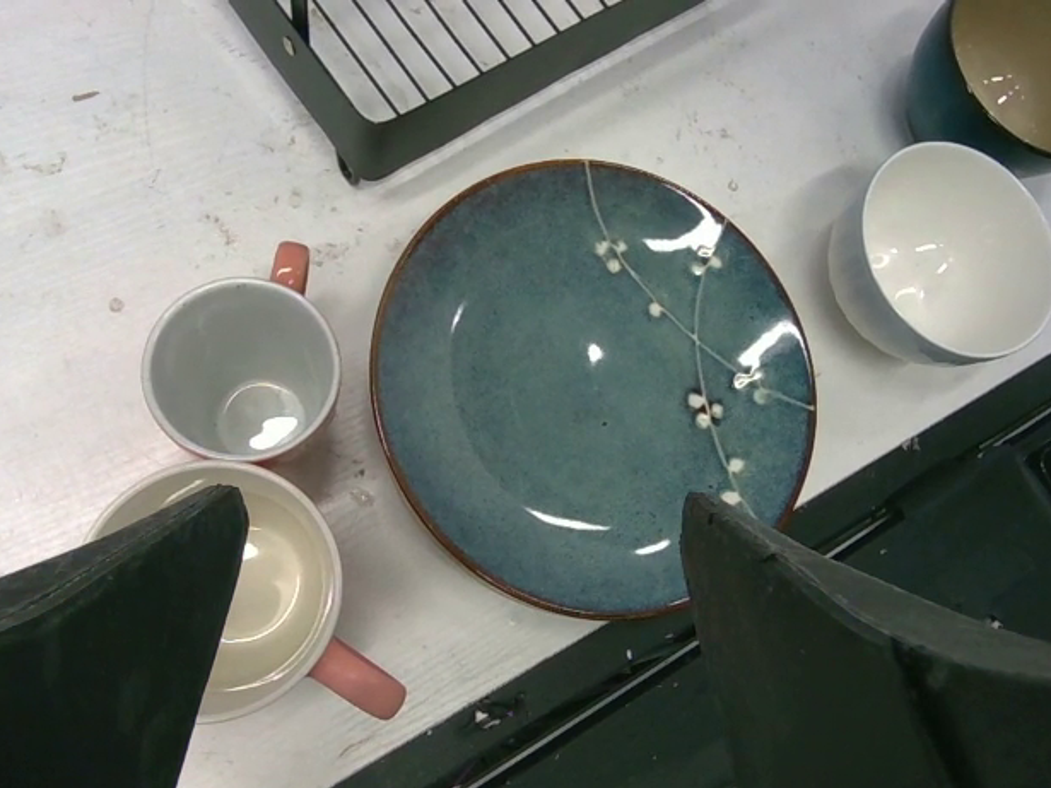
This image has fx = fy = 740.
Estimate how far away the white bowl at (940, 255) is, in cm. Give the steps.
Real span: about 11.2 cm
Opposite edges: (864, 196), (1036, 334)
Apparent span = sqrt((1036 - 864)^2 + (334 - 196)^2) = 221 px
Depth = focal length * real span / apparent span = 740 * 11.2 / 221 = 37.5 cm
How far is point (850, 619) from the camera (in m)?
0.08
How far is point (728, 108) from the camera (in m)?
0.44
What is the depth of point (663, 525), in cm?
34.1
